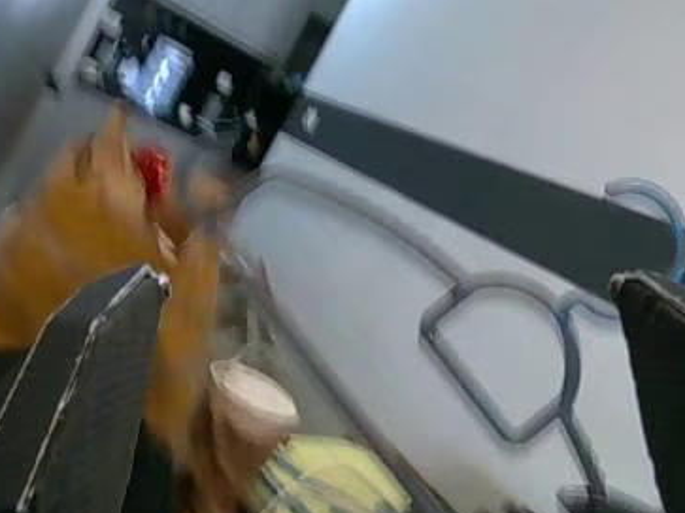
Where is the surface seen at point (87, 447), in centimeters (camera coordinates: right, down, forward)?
(-2.7, 2.0, 8.2)

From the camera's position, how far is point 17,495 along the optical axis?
0.07 metres

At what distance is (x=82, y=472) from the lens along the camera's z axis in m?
0.08

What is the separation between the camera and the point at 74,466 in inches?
3.07

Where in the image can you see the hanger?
(506, 342)

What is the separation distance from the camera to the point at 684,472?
9.1 cm

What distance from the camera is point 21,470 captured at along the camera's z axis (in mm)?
72

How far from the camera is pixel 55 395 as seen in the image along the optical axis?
0.08 meters

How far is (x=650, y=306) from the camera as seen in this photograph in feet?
0.33

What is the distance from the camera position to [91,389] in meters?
0.08

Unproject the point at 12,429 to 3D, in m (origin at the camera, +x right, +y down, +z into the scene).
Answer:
(-0.032, 0.017, 0.076)
